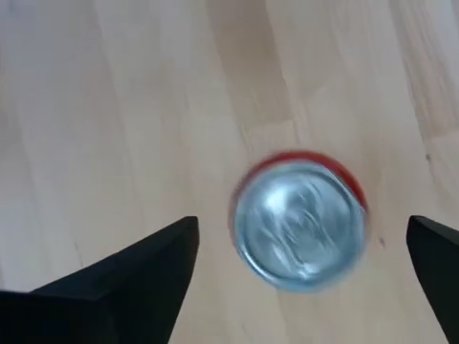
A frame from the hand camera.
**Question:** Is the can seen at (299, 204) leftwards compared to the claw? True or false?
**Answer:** false

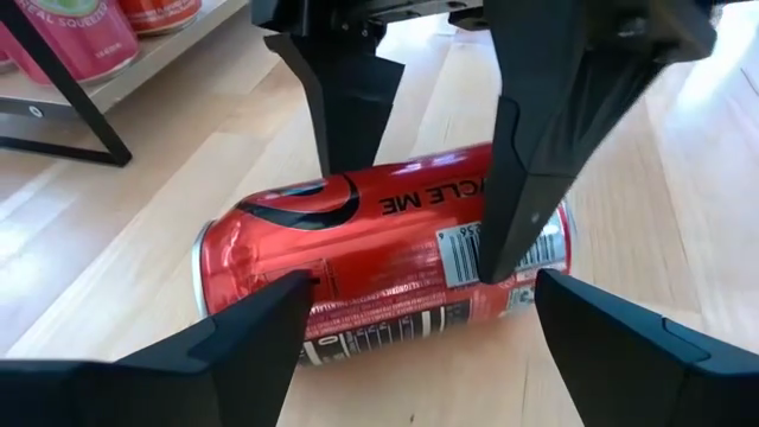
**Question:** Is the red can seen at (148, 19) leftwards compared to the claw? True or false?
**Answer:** true

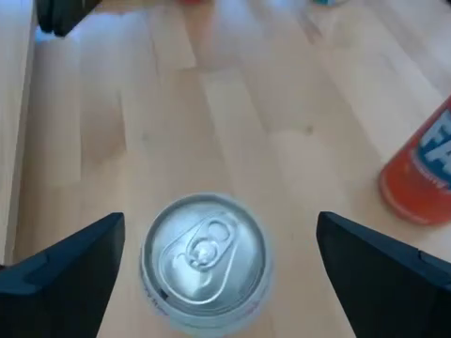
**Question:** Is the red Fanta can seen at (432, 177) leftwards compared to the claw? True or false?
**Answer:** false

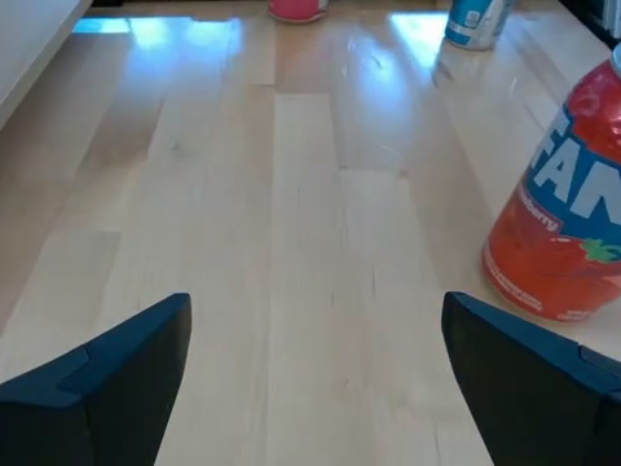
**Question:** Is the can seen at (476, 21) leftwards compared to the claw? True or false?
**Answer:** false

